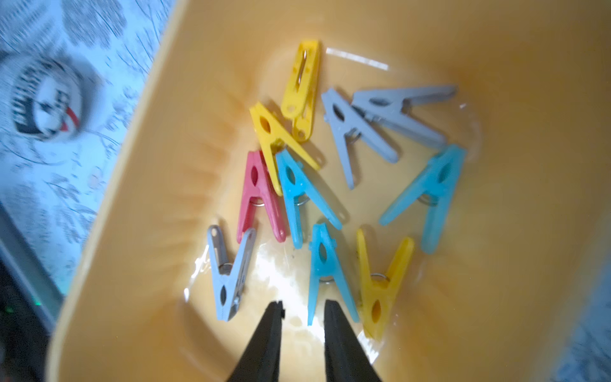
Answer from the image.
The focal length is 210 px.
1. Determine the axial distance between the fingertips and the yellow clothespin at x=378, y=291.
0.8 in
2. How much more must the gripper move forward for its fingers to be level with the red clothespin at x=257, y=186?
2.3 in
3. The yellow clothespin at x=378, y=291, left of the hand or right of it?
right
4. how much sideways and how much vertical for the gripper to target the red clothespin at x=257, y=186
1.1 in to the left and 1.2 in up
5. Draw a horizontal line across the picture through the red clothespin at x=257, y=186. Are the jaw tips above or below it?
below
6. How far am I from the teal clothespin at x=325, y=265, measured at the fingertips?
1.4 in
